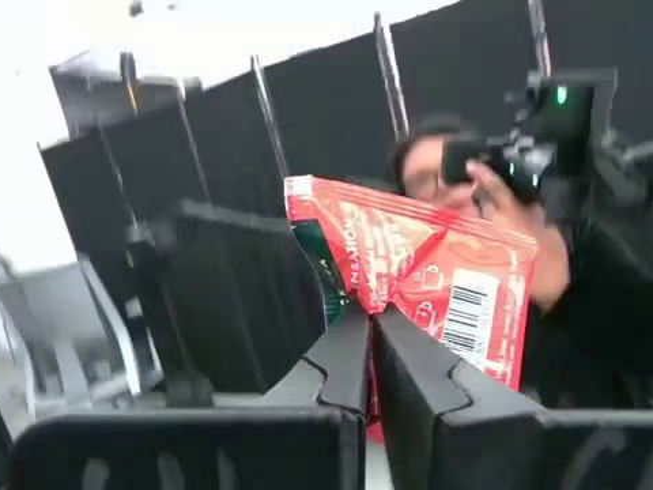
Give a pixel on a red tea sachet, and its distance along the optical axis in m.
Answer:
[431, 279], 0.114 m

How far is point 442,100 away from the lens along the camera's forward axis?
2.002 m

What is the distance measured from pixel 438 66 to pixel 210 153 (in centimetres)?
119.6

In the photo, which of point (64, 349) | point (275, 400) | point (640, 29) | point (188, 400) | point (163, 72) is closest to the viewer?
point (275, 400)

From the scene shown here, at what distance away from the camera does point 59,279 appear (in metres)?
2.010

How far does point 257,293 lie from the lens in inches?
94.41

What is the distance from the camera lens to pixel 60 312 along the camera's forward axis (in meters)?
2.019

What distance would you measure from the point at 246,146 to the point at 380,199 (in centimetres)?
220.7

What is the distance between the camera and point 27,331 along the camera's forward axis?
2013 millimetres

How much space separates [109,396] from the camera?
2.061 m

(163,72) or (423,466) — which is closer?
(423,466)

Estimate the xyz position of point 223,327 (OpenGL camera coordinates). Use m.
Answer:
(-0.573, -0.459, -2.458)

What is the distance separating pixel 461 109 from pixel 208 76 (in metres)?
1.311

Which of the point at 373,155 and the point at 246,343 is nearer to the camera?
the point at 373,155

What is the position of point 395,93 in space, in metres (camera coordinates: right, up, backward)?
(0.314, 0.696, -2.021)

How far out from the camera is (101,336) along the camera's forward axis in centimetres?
205.5

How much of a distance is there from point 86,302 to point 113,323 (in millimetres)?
152

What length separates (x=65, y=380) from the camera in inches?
79.28
